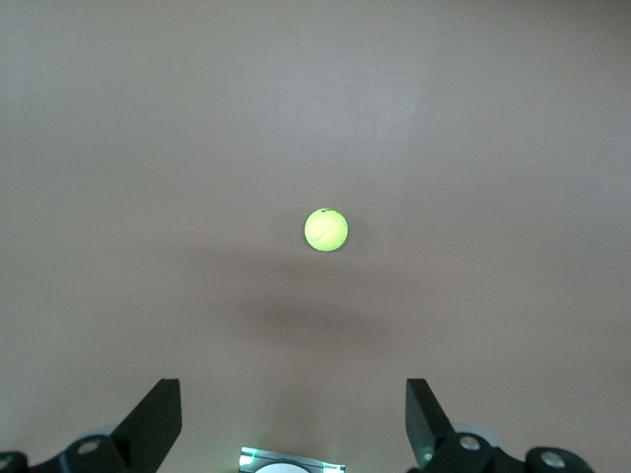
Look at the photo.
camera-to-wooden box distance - not in the image
